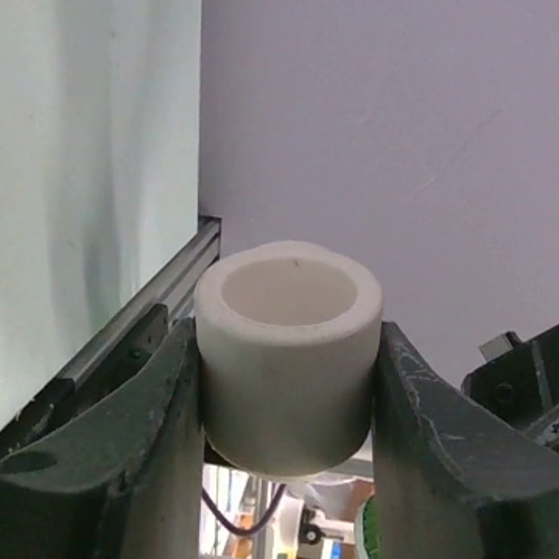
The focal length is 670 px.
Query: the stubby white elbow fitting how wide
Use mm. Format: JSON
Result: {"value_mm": 30}
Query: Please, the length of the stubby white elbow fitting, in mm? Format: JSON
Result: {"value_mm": 45}
